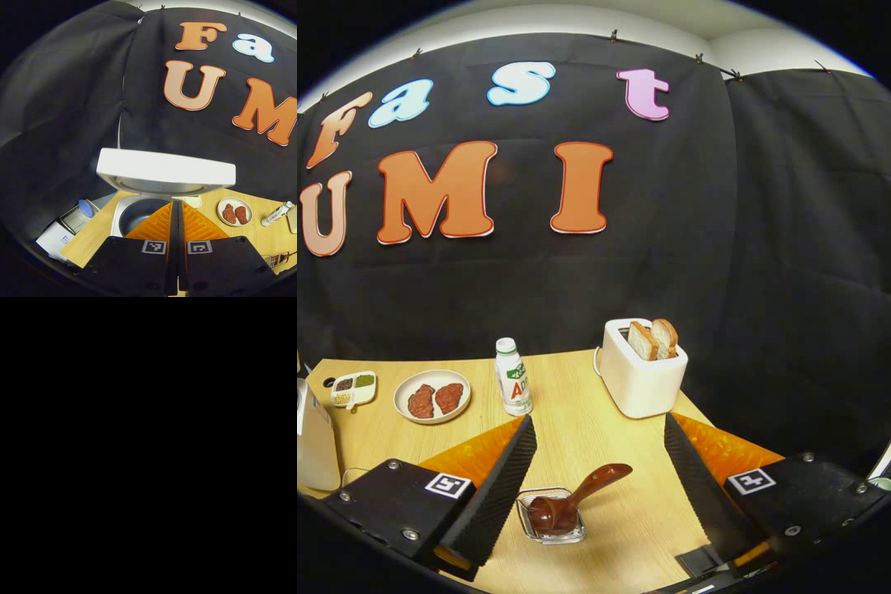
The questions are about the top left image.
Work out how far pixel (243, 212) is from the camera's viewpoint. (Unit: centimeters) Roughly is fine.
It's roughly 44 centimeters from the lens.
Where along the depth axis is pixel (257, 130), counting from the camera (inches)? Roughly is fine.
It's 19 inches away.
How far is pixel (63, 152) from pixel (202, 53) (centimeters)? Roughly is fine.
I get 95 centimeters.
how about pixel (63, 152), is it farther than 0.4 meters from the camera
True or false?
True.
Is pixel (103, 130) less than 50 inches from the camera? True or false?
True.
